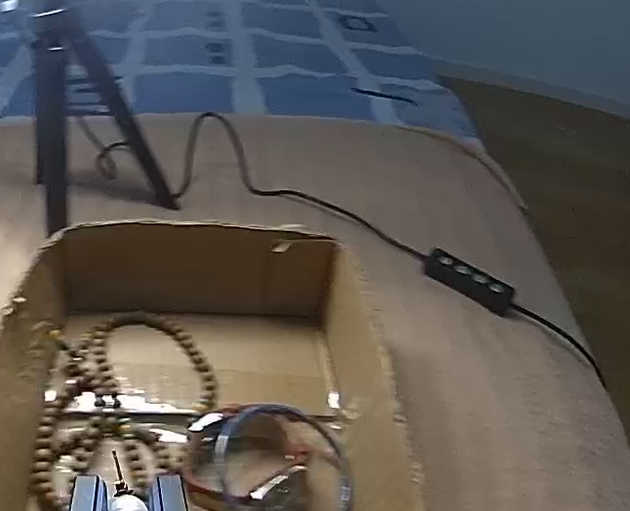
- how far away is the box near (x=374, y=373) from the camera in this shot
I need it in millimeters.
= 277
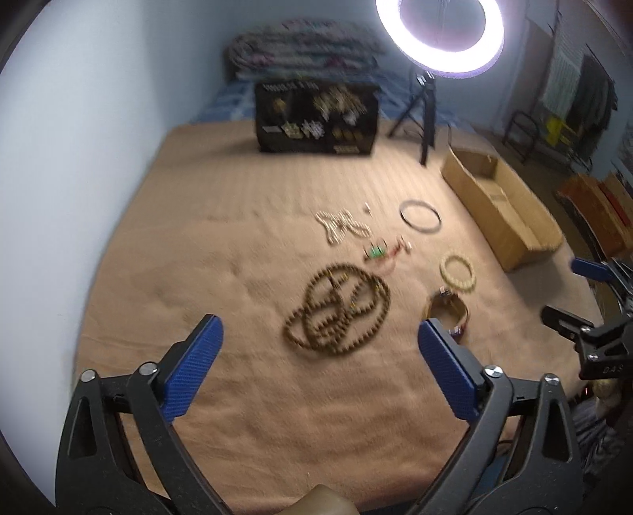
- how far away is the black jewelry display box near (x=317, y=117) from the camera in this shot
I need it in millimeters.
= 404
